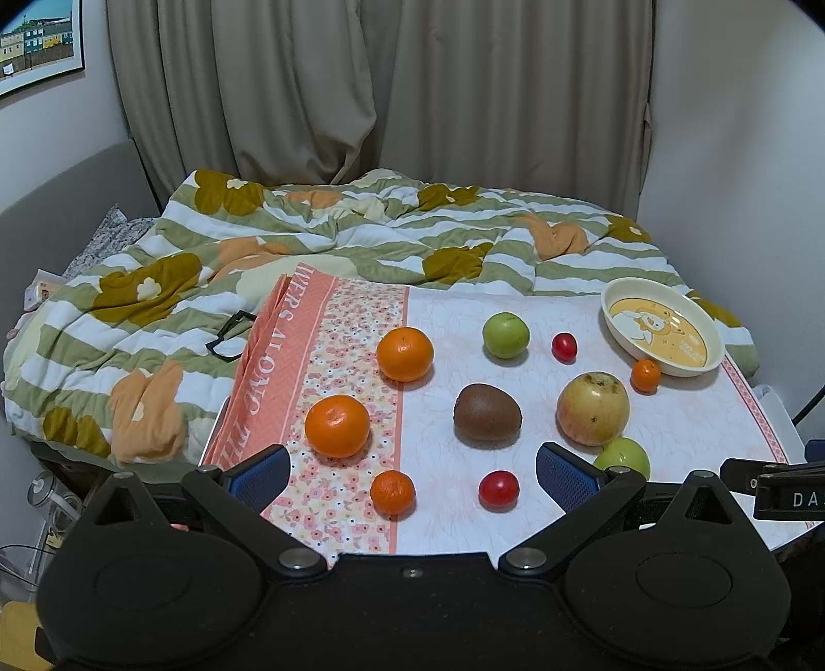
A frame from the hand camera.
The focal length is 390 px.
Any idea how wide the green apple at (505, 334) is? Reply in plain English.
The green apple at (505, 334) has a width of 0.051 m.
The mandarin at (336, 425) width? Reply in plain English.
The breadth of the mandarin at (336, 425) is about 0.058 m.
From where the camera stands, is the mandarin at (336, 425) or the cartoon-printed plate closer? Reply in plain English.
Between the mandarin at (336, 425) and the cartoon-printed plate, the one closer to the camera is the mandarin.
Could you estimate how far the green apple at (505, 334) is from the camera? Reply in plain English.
The camera sees the green apple at (505, 334) at a depth of 0.408 m.
